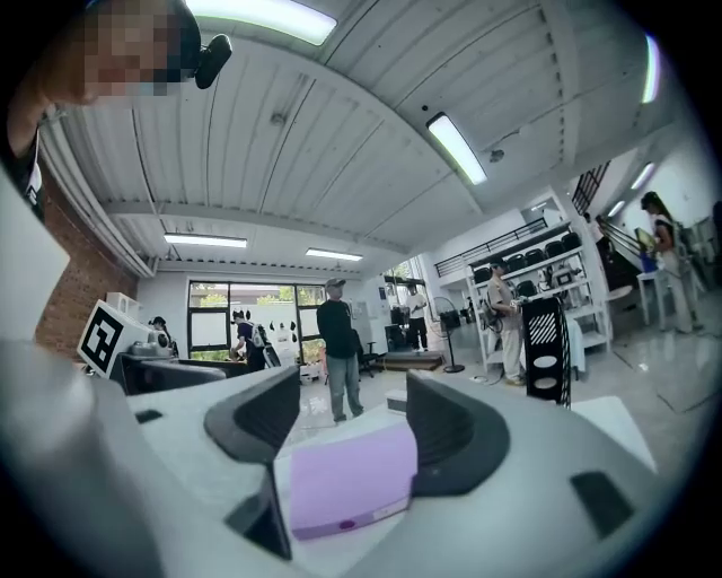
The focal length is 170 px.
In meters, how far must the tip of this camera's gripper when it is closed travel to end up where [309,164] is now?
2.09

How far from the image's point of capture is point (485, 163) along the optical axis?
5.407ft

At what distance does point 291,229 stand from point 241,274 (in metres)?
2.00

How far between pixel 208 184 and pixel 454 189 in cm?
332.4

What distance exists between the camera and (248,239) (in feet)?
8.81

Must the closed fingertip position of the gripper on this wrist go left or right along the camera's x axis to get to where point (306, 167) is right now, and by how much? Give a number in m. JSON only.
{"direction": "left", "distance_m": 0.498}

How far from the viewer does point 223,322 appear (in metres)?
3.24

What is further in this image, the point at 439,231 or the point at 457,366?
the point at 439,231

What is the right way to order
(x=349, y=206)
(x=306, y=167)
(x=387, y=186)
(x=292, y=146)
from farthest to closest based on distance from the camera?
(x=349, y=206) > (x=387, y=186) > (x=306, y=167) > (x=292, y=146)

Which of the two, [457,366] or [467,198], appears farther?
[457,366]

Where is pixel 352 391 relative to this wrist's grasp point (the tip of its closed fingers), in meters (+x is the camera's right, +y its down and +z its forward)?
(0.014, 1.155, 1.714)

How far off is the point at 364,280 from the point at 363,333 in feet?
5.13

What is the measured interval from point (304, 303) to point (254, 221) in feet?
8.87

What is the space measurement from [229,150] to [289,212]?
1.18 metres

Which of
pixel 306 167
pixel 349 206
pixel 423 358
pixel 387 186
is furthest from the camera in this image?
pixel 423 358

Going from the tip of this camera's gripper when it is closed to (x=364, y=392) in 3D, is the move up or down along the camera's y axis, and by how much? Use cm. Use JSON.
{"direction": "down", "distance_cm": 174.2}

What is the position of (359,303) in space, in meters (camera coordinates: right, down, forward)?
(0.208, 0.424, 4.822)

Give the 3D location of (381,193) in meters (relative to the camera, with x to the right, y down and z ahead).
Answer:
(0.424, -1.342, 2.211)

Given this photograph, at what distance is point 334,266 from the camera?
460.8 cm

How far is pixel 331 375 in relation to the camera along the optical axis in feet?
5.68

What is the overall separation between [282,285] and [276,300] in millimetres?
441

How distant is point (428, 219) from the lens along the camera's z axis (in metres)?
2.95

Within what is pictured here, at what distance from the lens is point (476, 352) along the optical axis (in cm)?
318.0

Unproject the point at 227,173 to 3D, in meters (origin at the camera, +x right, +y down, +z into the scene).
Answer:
(-1.355, -1.253, 1.394)

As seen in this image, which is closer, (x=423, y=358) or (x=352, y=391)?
(x=352, y=391)

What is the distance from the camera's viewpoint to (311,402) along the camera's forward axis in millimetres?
2489

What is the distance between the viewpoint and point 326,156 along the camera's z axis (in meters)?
1.53
